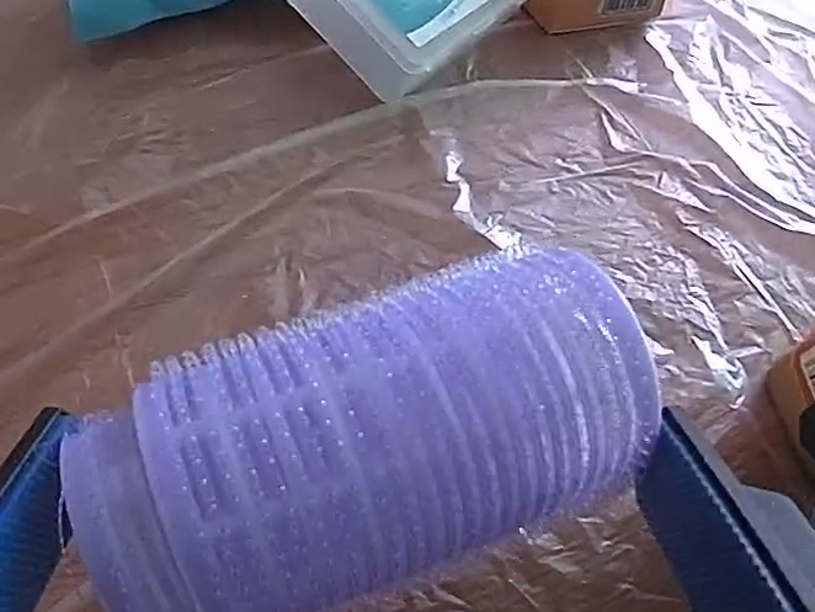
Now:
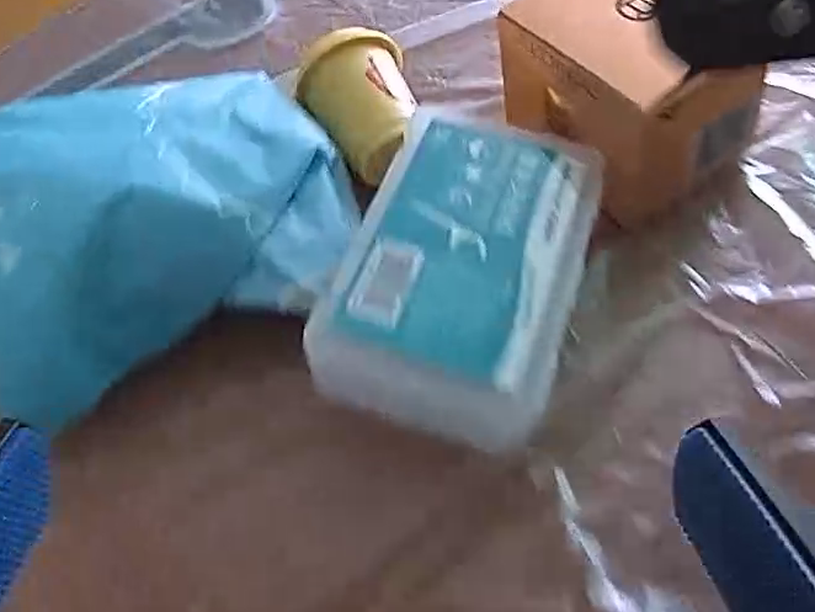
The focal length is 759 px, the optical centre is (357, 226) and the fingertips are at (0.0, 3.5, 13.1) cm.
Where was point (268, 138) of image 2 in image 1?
out of view
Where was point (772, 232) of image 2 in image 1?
[653, 65]
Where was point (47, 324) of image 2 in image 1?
out of view
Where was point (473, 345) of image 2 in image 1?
[409, 11]
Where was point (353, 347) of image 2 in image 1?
out of view
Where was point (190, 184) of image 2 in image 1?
out of view
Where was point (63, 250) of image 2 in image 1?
out of view
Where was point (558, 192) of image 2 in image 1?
out of view
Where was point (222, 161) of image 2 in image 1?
out of view
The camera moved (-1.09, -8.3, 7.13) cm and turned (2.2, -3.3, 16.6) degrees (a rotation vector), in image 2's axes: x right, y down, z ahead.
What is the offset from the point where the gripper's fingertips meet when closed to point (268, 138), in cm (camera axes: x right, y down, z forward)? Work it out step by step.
Same point in image 1: out of view, so can't triangulate
Estimated depth ≈ 19.6 cm
Right of the camera = (x - centre x) · depth / focal length = (268 - 357) · 19.6 / 759 = -2.3 cm
Down from the camera = (y - centre y) · depth / focal length = (138 - 226) · 19.6 / 759 = -2.3 cm
Offset = (right, down, depth) - fingertips = (-2.3, -2.3, 19.6) - (0.0, 3.5, 13.1) = (-2.3, -5.8, 6.5) cm
Would closing now pinch that exact spot? no
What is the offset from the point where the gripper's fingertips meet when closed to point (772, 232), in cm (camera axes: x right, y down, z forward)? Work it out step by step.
Same point in image 1: (653, 65)
Lens distortion: too large to triangulate
Estimated depth ≈ 18.8 cm
Right of the camera ≈ 11.5 cm
Down from the camera ≈ 0.1 cm
Offset = (right, down, depth) - fingertips = (11.5, 0.1, 18.8) - (0.0, 3.5, 13.1) = (11.5, -3.4, 5.7) cm
Would closing now pinch that exact spot? no
